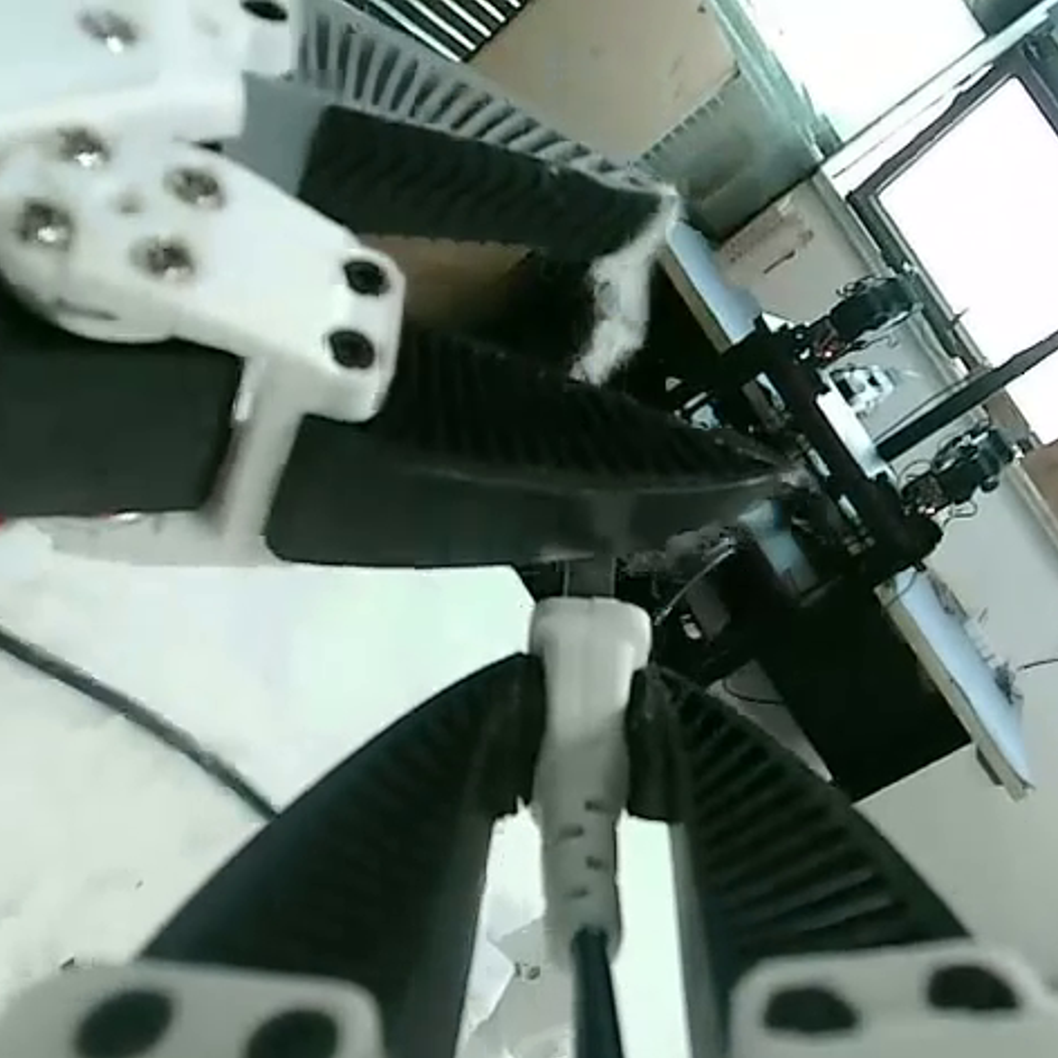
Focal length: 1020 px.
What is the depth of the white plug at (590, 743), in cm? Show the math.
True size ≈ 3.9 cm
Opposite edges: (590, 599), (590, 931)
Size in the image = 931 - 599 = 332 px
Depth = focal length * true size / size in the image = 1020 * 3.9 / 332 = 12.0 cm
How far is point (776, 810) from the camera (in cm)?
10.1
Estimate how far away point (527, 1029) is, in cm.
34.2
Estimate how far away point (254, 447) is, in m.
0.103
